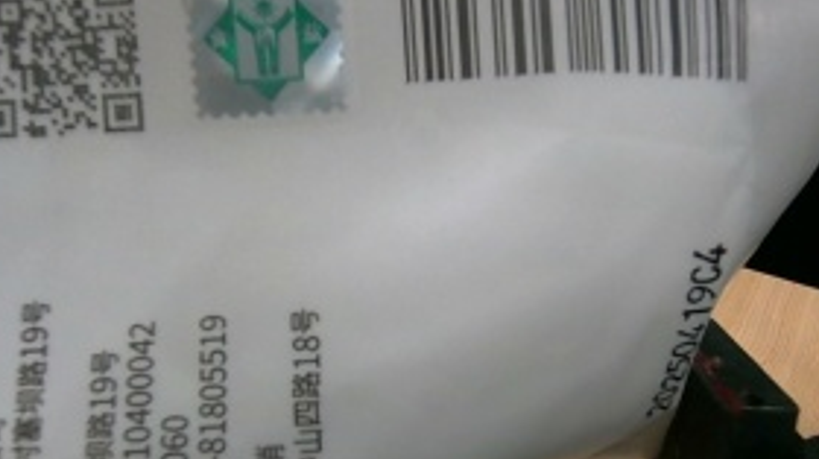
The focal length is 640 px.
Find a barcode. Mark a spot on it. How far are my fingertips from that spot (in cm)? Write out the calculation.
Where the fingertips would meet: at (537, 361), depth ≈ 11.4 cm
Barcode: at (498, 21), depth ≈ 5.9 cm
Ahead = object depth - fingertip depth = 5.9 - 11.4 = -5.5 cm
Right of the fingertips ≈ -0.8 cm
Down from the fingertips ≈ -3.5 cm
Distance = √(ahead² + right² + down²) = √((-5.5)² + (-0.8)² + (-3.5)²) = 6.6 cm
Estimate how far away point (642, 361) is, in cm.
6.8
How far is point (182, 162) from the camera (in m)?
0.059
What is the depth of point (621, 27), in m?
0.059
